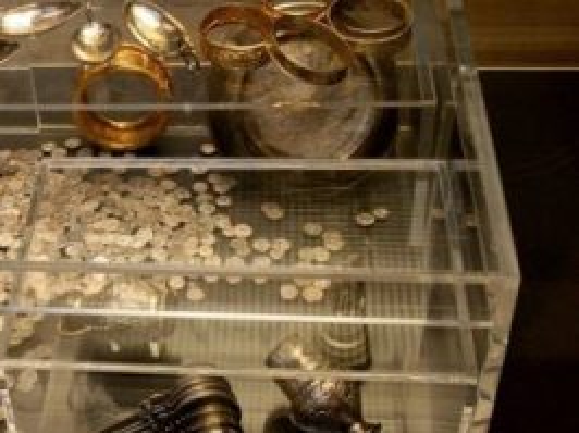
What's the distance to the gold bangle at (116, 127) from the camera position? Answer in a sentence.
It's roughly 1.35 m from the lens.
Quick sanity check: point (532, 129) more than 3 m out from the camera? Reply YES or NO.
NO
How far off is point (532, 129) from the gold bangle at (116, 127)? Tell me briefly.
Just about 0.32 m.
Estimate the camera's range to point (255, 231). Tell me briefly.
Maybe 1.28 m.
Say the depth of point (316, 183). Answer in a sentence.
Point (316, 183) sits about 1.29 m away.
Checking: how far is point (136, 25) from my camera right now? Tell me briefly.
1.36 m, roughly.
